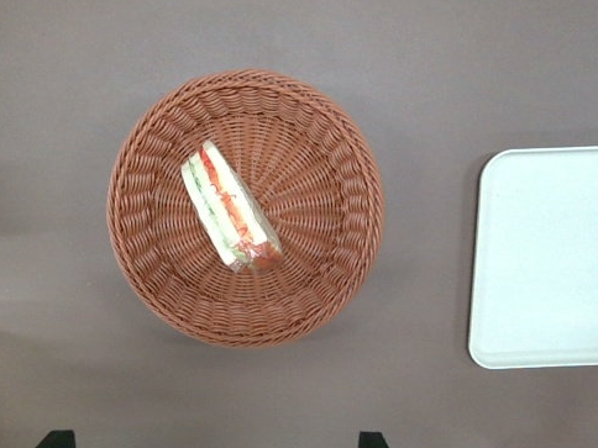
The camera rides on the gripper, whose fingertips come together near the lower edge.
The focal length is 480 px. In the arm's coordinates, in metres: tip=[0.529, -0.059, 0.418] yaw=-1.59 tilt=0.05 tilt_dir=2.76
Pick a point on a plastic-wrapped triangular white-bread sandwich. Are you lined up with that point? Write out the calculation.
Plastic-wrapped triangular white-bread sandwich: pixel (241, 232)
Going straight down, the gripper lands at: (251, 253)
Gap right in the image: about -0.005 m
Gap up in the image: about 0.039 m
Image right, in the arm's axes = (cos(yaw), sin(yaw)) = (cos(-1.59), sin(-1.59)) = (-0.019, -1.000)
Image up, in the arm's axes = (-sin(yaw), cos(yaw)) = (1.000, -0.019)
Move = gap right * image right + gap up * image up = -0.005 * (-0.019, -1.000) + 0.039 * (1.000, -0.019) = (0.039, 0.004) m
New position = tip + move = (0.529, -0.059) + (0.039, 0.004) = (0.568, -0.055) m
Length of the move = sqrt(0.039^2 + 0.004^2) = 0.039 m
Lined up (within 0.02 m)? 0.039 >= 0.02, so no
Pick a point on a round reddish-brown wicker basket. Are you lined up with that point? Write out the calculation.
Round reddish-brown wicker basket: pixel (304, 161)
Going straight down, the gripper lands at: (251, 253)
Gap right in the image: about 0.061 m
Gap up in the image: about 0.105 m
Image right, in the arm's axes = (cos(yaw), sin(yaw)) = (cos(-1.59), sin(-1.59)) = (-0.019, -1.000)
Image up, in the arm's axes = (-sin(yaw), cos(yaw)) = (1.000, -0.019)
Move = gap right * image right + gap up * image up = 0.061 * (-0.019, -1.000) + 0.105 * (1.000, -0.019) = (0.104, -0.063) m
New position = tip + move = (0.529, -0.059) + (0.104, -0.063) = (0.633, -0.122) m
Length of the move = sqrt(0.104^2 + (-0.063)^2) = 0.122 m
Lined up (within 0.02 m)? 0.122 >= 0.02, so no
